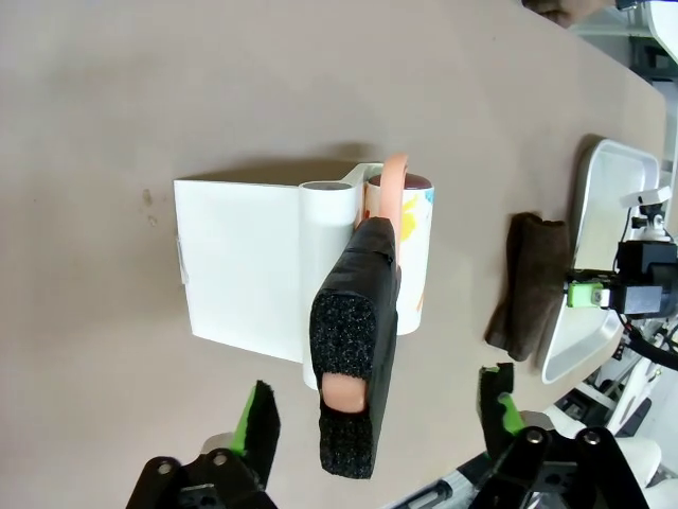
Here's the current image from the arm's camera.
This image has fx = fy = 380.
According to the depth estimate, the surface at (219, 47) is 19.5 cm from the camera.
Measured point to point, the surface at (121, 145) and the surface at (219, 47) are 8.1 cm apart.
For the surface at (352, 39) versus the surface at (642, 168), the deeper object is the surface at (642, 168).
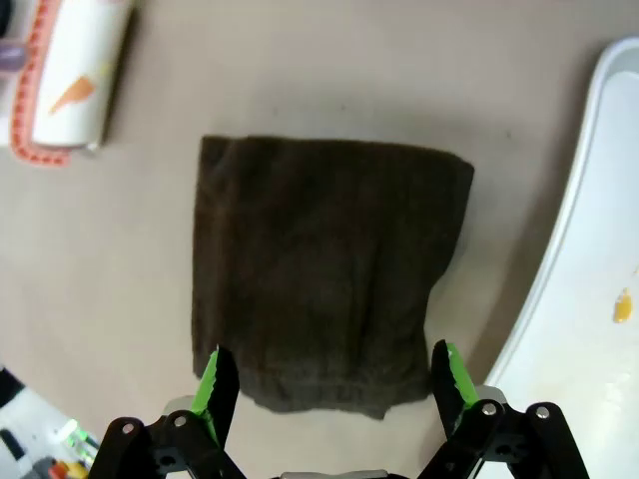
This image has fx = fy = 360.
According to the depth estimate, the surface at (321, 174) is 18.6 cm from the camera.
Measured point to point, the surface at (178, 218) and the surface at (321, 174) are 10.3 cm apart.
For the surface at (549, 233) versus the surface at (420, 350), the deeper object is the surface at (420, 350).
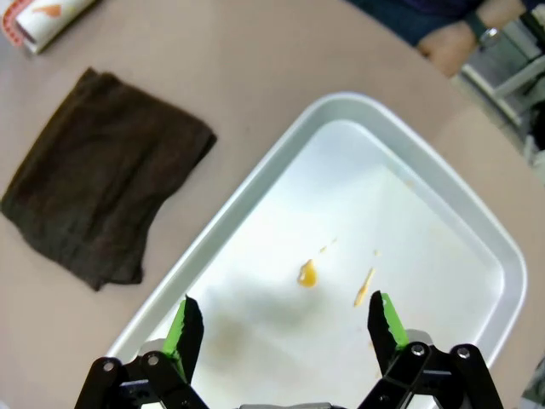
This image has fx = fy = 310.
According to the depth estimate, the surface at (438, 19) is 35.0 cm from the camera.
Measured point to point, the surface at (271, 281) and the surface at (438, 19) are 43.1 cm apart.
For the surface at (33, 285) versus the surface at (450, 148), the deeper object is the surface at (450, 148).
